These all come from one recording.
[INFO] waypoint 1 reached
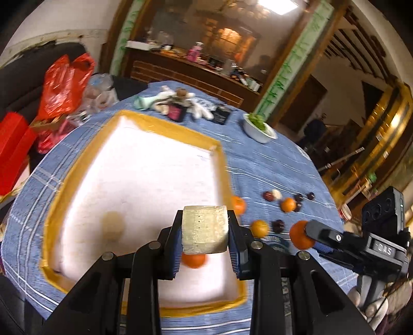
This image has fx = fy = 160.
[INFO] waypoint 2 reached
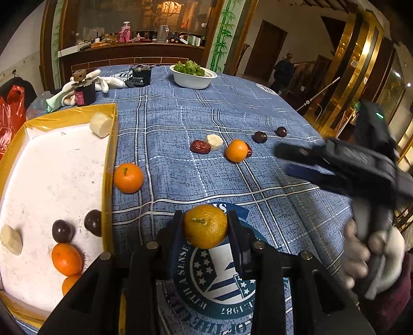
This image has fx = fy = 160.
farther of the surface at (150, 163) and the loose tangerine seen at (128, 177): The surface at (150, 163).
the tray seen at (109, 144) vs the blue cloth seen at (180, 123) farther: The blue cloth.
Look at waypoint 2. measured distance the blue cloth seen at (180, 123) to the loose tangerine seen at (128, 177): 16.6 centimetres.
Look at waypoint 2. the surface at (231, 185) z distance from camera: 22.1 centimetres.
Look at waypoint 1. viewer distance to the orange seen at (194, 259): 16.7 centimetres.
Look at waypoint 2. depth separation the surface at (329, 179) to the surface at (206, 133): 12.0 centimetres.
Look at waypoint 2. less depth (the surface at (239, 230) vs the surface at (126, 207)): The surface at (239, 230).
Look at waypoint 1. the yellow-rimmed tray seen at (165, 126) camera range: 32.1 centimetres.
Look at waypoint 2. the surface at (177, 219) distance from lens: 10.2 centimetres.
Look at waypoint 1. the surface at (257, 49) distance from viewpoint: 103.1 centimetres.
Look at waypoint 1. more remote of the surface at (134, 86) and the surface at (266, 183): The surface at (134, 86).
